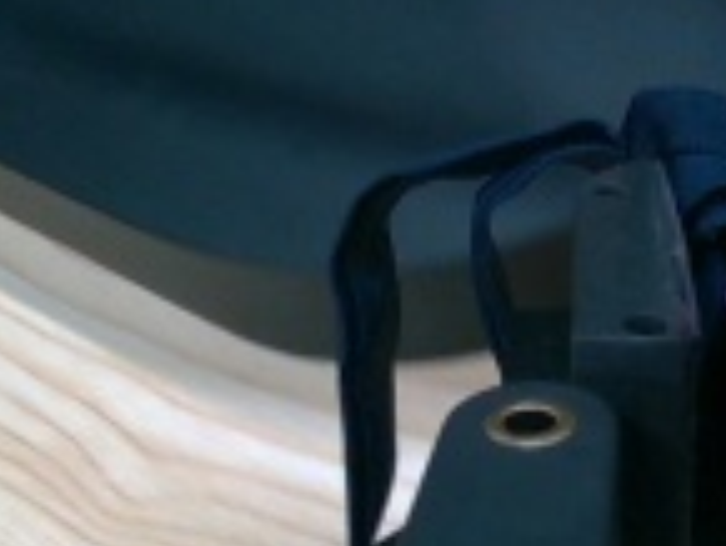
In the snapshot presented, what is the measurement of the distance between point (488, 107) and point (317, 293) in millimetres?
71

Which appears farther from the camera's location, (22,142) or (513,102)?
(22,142)

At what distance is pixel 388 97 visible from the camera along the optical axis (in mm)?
250

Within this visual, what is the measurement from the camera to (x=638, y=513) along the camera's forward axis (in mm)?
79

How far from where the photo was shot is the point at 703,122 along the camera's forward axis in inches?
4.69

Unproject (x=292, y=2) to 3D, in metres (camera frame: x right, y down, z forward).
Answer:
(-0.016, -0.068, 0.280)

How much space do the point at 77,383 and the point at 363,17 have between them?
0.352 feet

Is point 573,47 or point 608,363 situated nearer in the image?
point 608,363

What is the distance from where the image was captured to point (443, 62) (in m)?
0.252

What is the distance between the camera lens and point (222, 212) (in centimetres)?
24.2

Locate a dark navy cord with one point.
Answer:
(693, 152)

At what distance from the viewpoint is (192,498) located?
0.667 feet

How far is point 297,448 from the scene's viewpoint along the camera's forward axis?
20.3 cm

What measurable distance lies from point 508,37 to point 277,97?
0.180 feet

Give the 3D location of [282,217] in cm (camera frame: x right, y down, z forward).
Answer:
(-1.5, -1.2, 23.7)

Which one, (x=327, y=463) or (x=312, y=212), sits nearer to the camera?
(x=327, y=463)

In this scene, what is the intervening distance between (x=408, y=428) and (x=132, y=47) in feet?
0.447

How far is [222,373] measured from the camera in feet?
0.716
